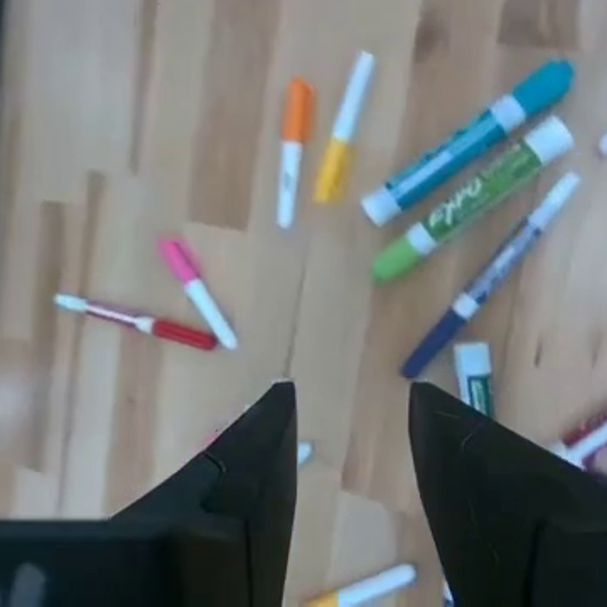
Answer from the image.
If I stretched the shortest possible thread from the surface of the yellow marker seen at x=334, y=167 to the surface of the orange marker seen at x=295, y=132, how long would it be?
about 1.3 cm

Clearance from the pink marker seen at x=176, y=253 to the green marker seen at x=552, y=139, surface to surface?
about 10.1 cm

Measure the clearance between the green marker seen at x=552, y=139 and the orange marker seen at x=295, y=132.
about 5.9 cm

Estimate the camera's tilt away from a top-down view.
about 22°

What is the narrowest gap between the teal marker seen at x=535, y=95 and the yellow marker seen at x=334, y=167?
about 2.1 cm

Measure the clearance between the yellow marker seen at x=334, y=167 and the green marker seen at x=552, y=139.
about 4.4 cm

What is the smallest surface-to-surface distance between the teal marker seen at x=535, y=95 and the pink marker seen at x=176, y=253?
about 11.4 cm

